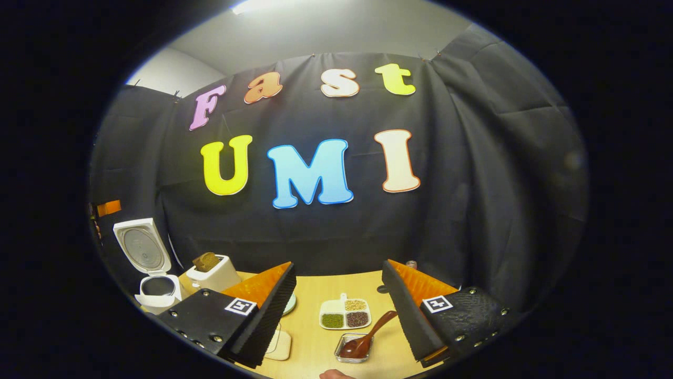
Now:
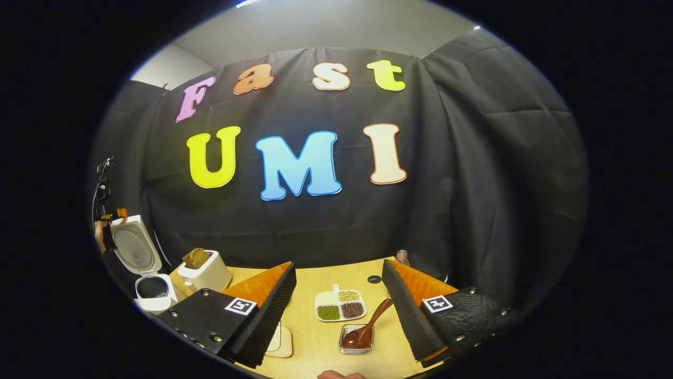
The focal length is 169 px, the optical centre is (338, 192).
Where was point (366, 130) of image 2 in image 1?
[377, 137]
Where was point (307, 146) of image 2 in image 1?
[318, 154]
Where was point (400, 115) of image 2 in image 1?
[412, 120]
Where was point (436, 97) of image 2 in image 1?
[448, 99]
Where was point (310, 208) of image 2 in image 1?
[322, 217]
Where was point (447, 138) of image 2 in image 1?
[461, 142]
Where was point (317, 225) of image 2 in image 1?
[328, 233]
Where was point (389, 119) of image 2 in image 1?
[400, 124]
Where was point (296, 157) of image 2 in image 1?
[307, 165]
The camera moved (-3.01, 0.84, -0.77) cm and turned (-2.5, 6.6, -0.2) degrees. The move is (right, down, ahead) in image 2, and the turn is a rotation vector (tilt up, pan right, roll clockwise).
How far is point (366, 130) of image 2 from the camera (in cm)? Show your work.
Match in image 1: (377, 137)
Lens distortion: too large to triangulate
Depth: about 67.2 cm
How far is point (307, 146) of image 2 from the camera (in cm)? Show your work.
Match in image 1: (318, 154)
Lens distortion: too large to triangulate
Depth: about 64.7 cm
